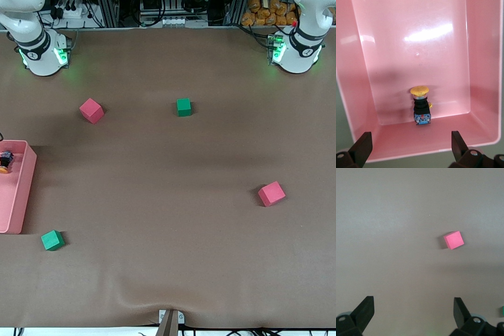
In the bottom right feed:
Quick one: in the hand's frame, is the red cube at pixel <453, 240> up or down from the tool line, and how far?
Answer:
In end-effector coordinates, the vertical delta from the gripper's pointing axis to the red cube at pixel <453, 240> is 8.2 cm up.
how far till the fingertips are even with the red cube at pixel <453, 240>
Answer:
The gripper's remaining advance to be level with the red cube at pixel <453, 240> is 40.5 cm.
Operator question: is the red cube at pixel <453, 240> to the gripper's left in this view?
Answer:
No
